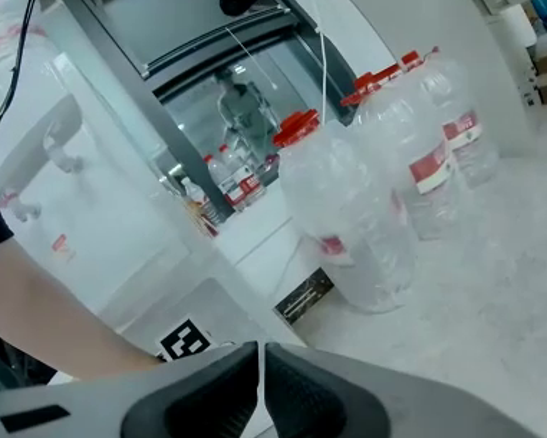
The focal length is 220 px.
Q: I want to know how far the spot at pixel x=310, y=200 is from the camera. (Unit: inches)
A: About 18.7 in.
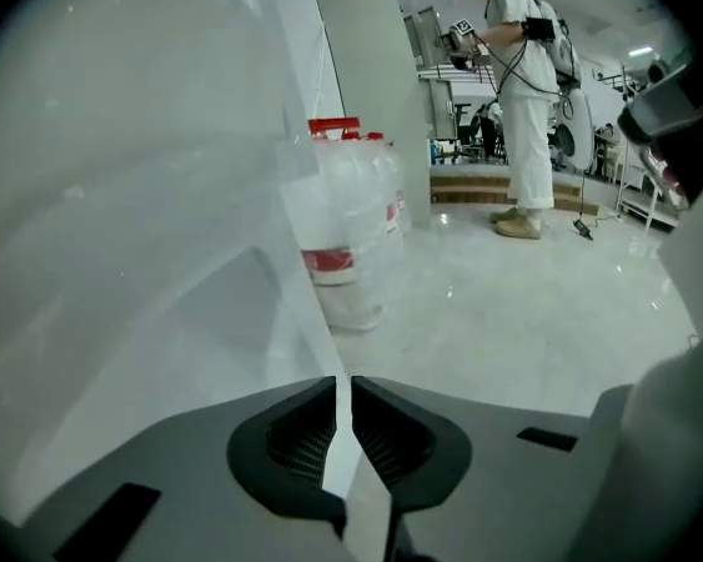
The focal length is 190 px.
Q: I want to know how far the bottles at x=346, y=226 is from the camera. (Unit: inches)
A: About 15.1 in.
